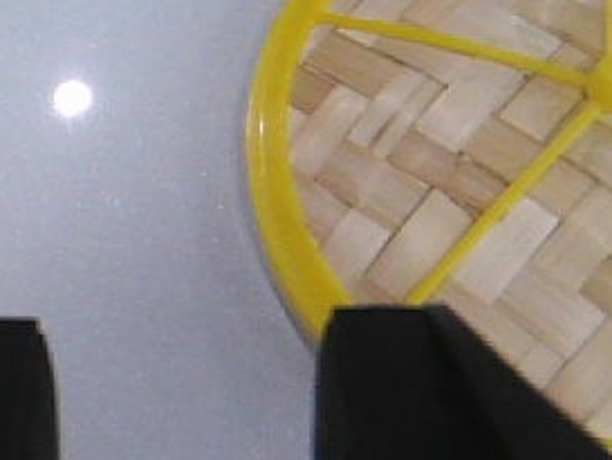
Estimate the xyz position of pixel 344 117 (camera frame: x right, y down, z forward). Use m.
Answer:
(0.012, -0.036, 0.358)

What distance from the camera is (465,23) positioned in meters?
0.36

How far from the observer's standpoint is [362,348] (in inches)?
4.24

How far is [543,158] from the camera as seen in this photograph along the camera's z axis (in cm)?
33.7

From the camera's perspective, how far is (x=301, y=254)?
0.34m

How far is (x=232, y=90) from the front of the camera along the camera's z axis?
1.288 feet

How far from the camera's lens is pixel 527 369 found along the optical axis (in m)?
0.33

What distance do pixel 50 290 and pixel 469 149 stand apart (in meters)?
0.14

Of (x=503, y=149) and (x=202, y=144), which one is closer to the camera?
(x=503, y=149)

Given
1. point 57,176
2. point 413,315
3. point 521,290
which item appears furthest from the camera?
point 57,176

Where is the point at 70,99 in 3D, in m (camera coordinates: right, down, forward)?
(-0.085, -0.046, 0.392)

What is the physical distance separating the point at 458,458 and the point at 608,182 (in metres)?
0.26

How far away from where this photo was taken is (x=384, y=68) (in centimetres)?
36.1

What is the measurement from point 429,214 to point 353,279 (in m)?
0.03

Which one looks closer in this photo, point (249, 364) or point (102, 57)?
point (249, 364)

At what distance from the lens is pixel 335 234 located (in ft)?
1.13

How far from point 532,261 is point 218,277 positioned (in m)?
0.10

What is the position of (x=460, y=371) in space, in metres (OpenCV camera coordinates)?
(0.013, 0.012, 0.101)

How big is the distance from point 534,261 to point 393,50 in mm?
82

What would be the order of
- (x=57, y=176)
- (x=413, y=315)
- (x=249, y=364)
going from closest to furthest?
(x=413, y=315) → (x=249, y=364) → (x=57, y=176)

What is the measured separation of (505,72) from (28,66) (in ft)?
0.56

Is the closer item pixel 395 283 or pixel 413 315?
pixel 413 315

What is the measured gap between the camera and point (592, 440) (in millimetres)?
90
